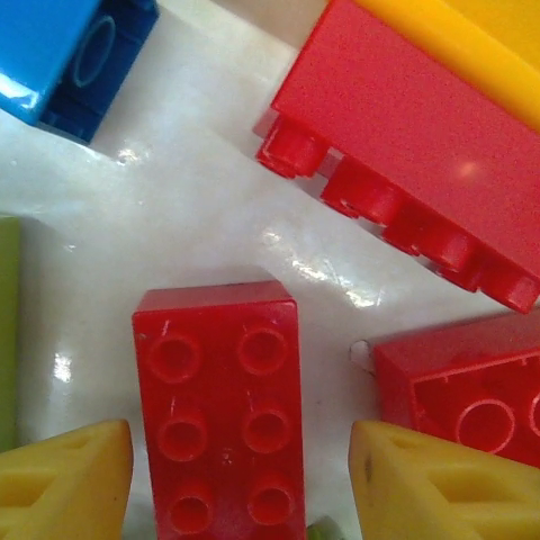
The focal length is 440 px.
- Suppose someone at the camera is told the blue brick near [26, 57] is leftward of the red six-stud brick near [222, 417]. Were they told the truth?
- yes
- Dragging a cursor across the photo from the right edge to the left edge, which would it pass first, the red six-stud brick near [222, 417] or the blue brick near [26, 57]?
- the red six-stud brick
